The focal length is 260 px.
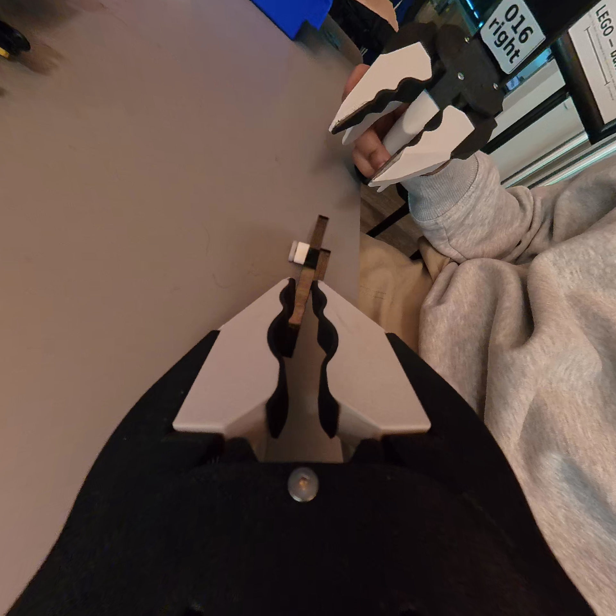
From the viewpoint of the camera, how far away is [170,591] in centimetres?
3.8

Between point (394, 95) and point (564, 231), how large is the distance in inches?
11.60

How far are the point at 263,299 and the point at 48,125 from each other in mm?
137

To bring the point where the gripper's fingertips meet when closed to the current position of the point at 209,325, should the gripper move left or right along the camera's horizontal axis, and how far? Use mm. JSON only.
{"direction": "left", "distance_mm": 53}

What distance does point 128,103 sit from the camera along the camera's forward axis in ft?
0.510

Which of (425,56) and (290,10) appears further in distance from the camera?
(290,10)

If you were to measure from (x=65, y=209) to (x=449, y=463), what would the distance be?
17.4 cm

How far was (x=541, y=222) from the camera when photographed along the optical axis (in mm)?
336

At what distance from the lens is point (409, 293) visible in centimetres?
31.7

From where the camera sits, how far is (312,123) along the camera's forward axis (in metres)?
0.275

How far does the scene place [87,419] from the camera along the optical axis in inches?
3.89

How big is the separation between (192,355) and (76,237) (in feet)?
0.288

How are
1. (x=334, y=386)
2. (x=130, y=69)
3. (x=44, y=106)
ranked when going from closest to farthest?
(x=334, y=386), (x=44, y=106), (x=130, y=69)

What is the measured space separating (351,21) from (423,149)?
6.523 ft

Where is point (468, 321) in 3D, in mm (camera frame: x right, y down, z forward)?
(156, 13, 251)

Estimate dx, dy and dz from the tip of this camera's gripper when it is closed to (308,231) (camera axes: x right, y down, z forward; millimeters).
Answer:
(0, -49, 59)

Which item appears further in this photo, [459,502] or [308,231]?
[308,231]

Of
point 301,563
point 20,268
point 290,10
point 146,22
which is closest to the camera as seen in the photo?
point 301,563

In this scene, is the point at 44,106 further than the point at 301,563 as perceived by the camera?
Yes

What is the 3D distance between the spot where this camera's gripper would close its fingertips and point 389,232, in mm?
1667

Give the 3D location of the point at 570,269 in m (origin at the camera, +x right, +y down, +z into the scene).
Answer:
(0.234, -0.034, 0.230)

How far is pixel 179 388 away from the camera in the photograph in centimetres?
7.4

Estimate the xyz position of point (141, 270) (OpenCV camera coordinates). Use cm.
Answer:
(-8.2, -1.8, 12.8)

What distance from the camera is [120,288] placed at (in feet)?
0.394

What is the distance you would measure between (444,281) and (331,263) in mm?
161

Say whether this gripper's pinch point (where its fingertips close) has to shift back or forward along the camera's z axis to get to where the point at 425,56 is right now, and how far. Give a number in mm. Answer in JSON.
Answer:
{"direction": "forward", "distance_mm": 24}

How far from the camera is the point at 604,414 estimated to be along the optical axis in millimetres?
184
